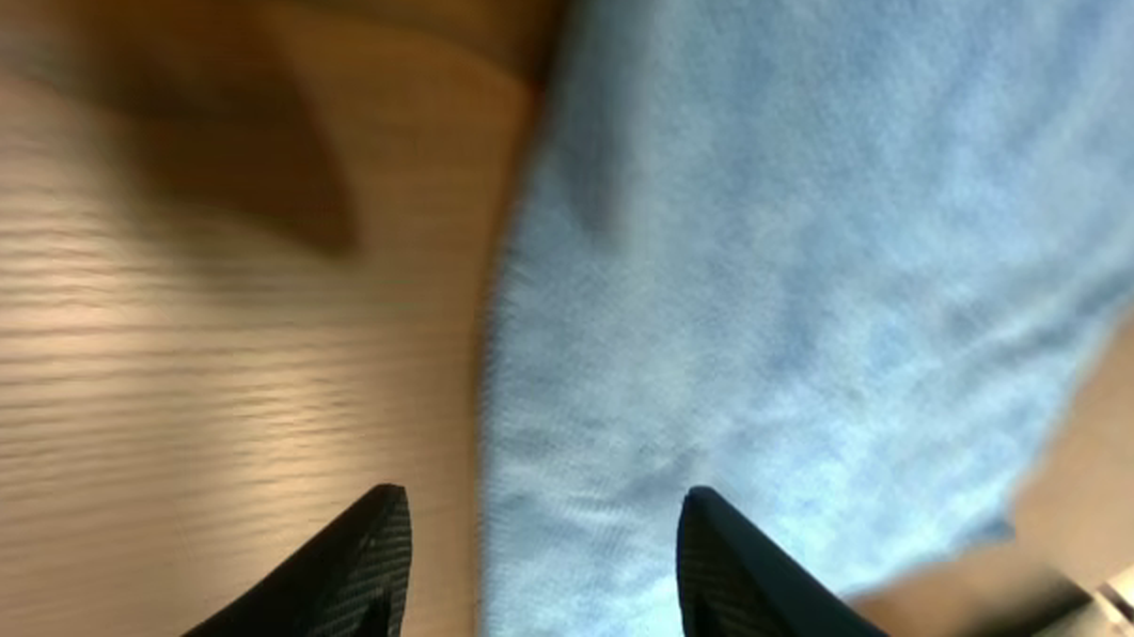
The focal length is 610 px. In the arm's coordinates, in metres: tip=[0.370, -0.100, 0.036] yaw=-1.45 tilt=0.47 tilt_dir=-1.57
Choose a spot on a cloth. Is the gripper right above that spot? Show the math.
Cloth: pixel (817, 286)
Going straight down, the gripper lands at: (437, 362)
Error right in the image ≈ 0.108 m
Error up in the image ≈ -0.004 m
Image right, in the arm's axes = (cos(yaw), sin(yaw)) = (cos(-1.45), sin(-1.45)) = (0.121, -0.993)
Image up, in the arm's axes = (-sin(yaw), cos(yaw)) = (0.993, 0.121)
Move = error right × image right + error up × image up = 0.108 × (0.121, -0.993) + (-0.004) × (0.993, 0.121) = (0.009, -0.108) m
Goal = tip + move = (0.370, -0.100) + (0.009, -0.108) = (0.379, -0.208) m
Distance to move = √(0.009² + (-0.108)²) = 0.108 m
Lined up (within 0.02 m)? 0.108 ≥ 0.02, so no
